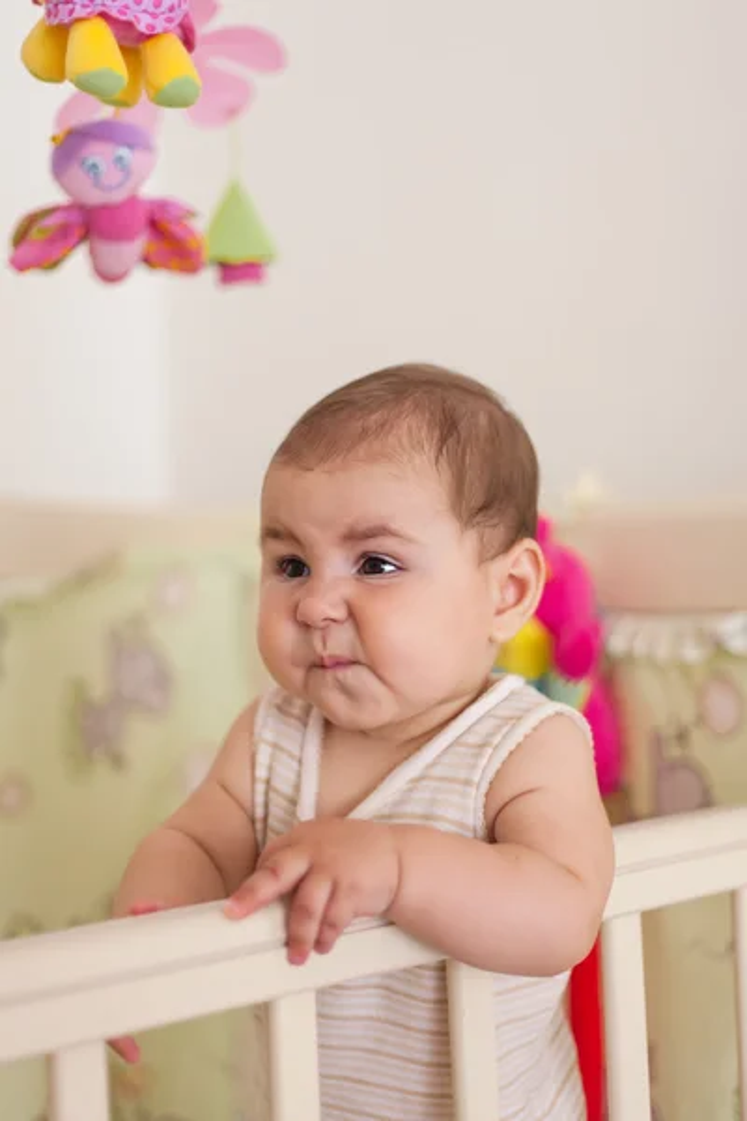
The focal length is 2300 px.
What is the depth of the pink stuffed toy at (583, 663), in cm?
123.3
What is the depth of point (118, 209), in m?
1.22
